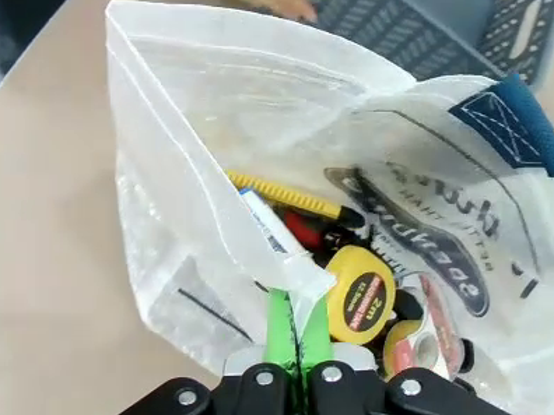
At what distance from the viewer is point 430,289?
13.56 inches

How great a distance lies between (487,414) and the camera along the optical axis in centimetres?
8.8

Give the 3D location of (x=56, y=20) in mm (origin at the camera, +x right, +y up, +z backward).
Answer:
(-181, 148, -366)

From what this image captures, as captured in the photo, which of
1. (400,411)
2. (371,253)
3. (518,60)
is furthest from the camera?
(518,60)

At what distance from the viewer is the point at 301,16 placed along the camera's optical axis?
1.261 feet

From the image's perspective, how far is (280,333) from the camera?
0.13 m

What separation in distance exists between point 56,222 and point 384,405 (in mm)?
317

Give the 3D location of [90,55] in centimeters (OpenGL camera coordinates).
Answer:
(-15.0, 11.9, -37.3)

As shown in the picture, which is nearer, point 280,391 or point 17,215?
point 280,391

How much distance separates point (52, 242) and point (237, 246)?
247mm

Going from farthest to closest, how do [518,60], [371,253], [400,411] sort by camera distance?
[518,60] → [371,253] → [400,411]

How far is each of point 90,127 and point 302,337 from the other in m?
0.30

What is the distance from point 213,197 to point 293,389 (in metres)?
0.07

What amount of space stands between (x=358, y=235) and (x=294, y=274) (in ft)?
0.66

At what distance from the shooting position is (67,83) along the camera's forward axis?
36.6 cm

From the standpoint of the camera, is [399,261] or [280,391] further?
[399,261]

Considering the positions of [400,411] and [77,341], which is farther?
[77,341]

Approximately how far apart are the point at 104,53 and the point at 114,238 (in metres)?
0.14

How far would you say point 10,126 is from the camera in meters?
0.35

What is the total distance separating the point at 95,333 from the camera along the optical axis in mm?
352

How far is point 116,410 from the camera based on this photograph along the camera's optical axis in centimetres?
34.8

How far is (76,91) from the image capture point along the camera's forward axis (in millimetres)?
368

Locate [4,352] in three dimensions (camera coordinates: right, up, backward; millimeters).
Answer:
(-203, -109, -331)
